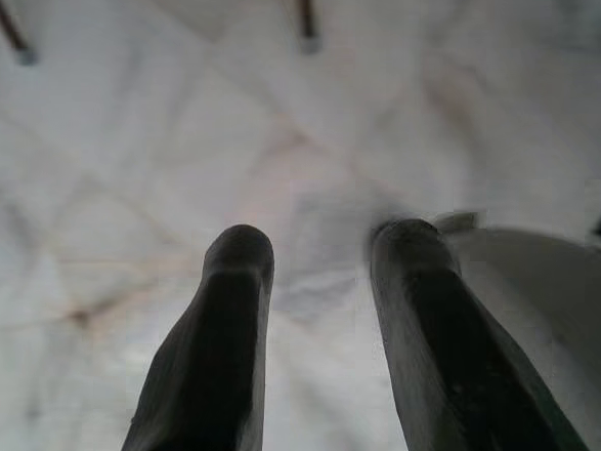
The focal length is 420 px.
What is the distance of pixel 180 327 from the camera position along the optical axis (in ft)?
0.217

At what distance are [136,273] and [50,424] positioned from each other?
0.331 meters

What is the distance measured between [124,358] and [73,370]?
0.101 m

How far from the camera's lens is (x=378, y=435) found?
0.619m

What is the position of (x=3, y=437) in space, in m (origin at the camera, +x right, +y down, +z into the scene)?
(-0.532, 0.379, 0.731)

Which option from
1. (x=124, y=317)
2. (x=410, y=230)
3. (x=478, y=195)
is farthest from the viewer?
(x=124, y=317)

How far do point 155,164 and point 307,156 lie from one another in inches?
9.06

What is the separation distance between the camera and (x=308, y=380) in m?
0.622

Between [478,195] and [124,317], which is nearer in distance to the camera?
[478,195]

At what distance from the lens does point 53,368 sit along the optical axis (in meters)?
0.685

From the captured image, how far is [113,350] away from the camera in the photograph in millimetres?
658

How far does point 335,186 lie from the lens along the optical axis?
1.946ft

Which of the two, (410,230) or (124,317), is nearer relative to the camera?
(410,230)

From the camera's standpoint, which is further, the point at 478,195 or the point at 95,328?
the point at 95,328

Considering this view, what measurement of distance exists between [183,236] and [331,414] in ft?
1.139

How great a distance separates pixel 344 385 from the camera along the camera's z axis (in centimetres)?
61.7

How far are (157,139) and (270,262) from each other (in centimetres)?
58.1

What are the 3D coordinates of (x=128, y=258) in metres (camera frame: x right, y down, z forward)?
(-0.266, 0.051, 0.637)

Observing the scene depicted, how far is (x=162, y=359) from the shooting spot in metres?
0.064

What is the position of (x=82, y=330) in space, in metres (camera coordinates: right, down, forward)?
(-0.353, 0.170, 0.663)

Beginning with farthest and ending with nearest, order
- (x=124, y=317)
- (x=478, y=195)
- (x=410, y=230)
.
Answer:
(x=124, y=317)
(x=478, y=195)
(x=410, y=230)

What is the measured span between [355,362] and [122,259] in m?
0.387

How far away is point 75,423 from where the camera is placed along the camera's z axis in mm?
693
